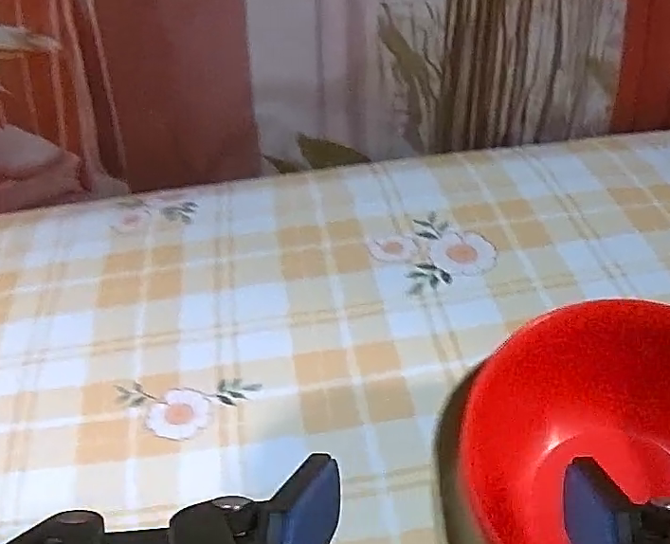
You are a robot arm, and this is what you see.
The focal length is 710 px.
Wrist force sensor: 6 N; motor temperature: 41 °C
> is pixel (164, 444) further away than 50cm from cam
no
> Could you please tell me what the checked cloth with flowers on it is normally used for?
It is normally used to cover and protect a table.
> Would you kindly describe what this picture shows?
A red bowl sits on a yellow and white checked floral tablecloth, with dark gripper fingers at the bottom edge and a patterned fabric or backdrop behind.
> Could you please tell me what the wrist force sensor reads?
It reads 6 N.
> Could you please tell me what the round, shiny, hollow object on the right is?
It is a red bowl.
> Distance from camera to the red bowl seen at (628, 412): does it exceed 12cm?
yes
